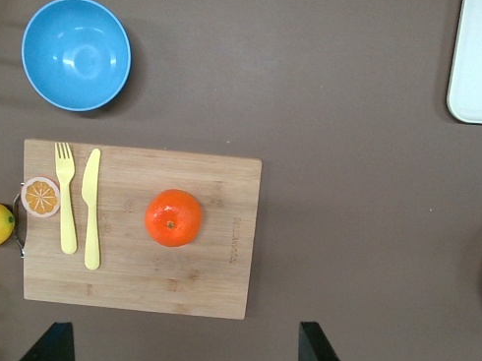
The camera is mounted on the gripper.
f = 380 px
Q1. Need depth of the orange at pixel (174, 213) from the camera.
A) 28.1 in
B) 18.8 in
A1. B

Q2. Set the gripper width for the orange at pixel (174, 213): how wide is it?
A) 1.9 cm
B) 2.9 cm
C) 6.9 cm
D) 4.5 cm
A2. C

